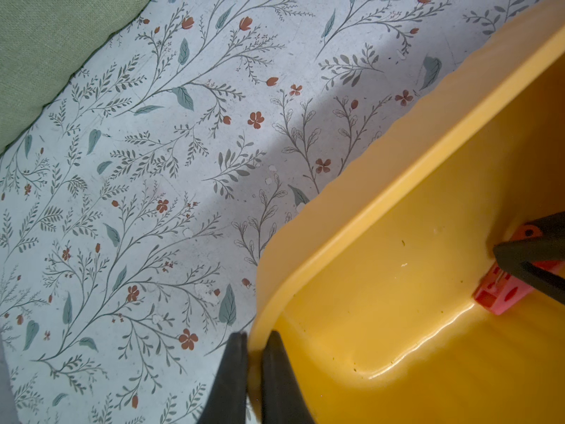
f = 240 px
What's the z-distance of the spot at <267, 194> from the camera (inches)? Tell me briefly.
Estimated at 9 in.

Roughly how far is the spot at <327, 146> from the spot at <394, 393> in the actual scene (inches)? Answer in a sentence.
The distance is about 7 in.

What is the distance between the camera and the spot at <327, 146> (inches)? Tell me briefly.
Approximately 9 in.

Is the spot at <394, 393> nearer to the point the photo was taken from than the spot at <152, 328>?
Yes

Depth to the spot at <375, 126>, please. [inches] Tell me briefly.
Depth: 9 in.

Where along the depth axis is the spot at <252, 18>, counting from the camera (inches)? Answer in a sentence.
It's 10 in away.

